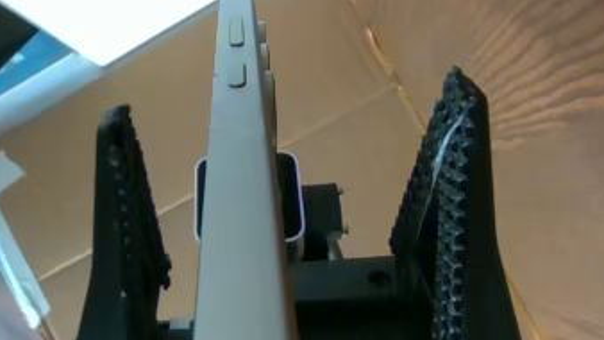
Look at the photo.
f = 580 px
Guess how far pixel column 343, row 83 is from the lens. Use centimetres. Roughly is fine. Format: JSON
Answer:
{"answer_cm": 77}
From the camera's point of view, is pixel column 395, row 278 or pixel column 179, row 85 farther away? Format: JSON
Answer:
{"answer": "pixel column 179, row 85"}
What's the z-distance of pixel column 318, row 235 from the camera in centimetres? Roughly is fine. Format: JSON
Answer:
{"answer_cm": 22}
How far apart are pixel column 392, row 127 and pixel column 179, row 85 in real space, point to point in centimetres? Roughly is fine. Format: JSON
Answer:
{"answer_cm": 28}
How far from the camera would you say pixel column 392, row 127 is in centimetres? Roughly is fine. Format: JSON
Answer:
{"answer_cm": 76}
